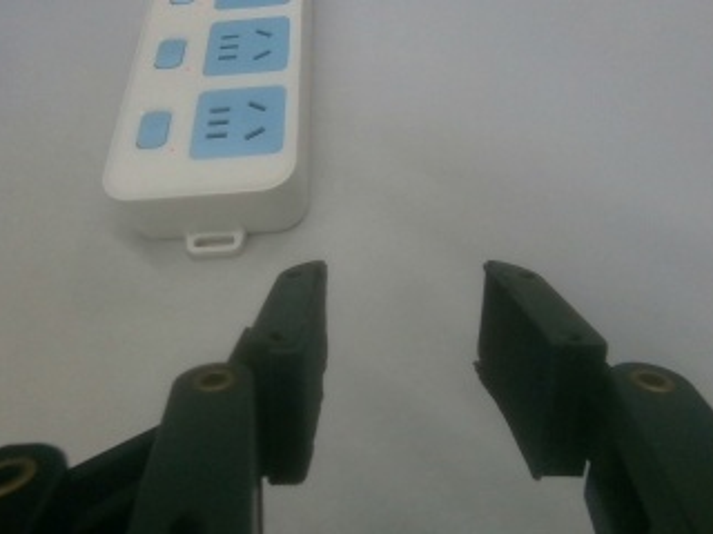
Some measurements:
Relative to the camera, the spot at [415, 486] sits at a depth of 0.147 m.
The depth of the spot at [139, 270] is 0.188 m.
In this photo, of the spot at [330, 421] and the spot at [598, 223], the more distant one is the spot at [598, 223].
